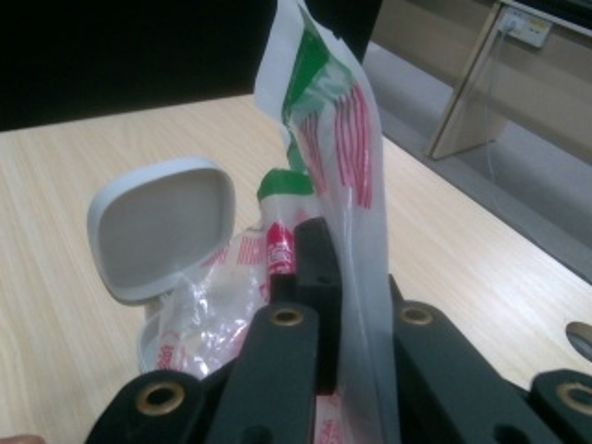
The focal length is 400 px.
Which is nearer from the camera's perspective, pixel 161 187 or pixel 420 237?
pixel 161 187

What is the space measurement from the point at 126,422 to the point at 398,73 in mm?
2504

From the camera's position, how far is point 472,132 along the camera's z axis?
1.825 meters

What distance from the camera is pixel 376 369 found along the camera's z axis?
0.226 ft

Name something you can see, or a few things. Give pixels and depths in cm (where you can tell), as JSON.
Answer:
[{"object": "container", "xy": [150, 346]}, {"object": "lid", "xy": [160, 226], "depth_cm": 19.6}]

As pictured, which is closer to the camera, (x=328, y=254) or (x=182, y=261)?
(x=328, y=254)

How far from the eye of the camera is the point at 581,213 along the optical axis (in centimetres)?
174.2

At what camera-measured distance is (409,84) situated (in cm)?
223.6

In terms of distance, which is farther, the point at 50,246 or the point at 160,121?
the point at 160,121

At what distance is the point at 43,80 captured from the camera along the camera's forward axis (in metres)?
0.681

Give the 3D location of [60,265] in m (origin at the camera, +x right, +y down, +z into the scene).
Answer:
(-0.203, 0.037, 0.340)

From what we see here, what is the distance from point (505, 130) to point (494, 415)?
94.72 inches

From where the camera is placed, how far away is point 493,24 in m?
1.451

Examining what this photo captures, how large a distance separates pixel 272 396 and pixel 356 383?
24mm

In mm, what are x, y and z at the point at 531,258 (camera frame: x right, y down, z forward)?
(277, 42, 476)

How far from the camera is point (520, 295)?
0.427 m

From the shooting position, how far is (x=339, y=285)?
80mm

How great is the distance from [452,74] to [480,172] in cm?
46.0
